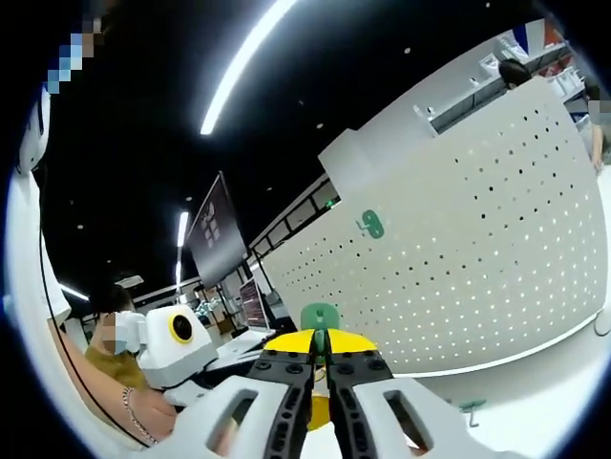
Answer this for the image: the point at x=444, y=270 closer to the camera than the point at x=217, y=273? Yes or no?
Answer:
yes
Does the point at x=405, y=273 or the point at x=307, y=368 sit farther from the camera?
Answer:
The point at x=405, y=273 is deeper.
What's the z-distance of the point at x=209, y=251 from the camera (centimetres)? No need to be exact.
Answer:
Roughly 86 centimeters.
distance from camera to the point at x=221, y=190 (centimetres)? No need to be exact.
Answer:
It's roughly 71 centimeters from the lens.
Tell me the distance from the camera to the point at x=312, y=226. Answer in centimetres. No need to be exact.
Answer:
Around 39 centimeters.
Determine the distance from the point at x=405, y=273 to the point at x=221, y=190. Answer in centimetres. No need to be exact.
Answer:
Roughly 70 centimeters in a straight line.
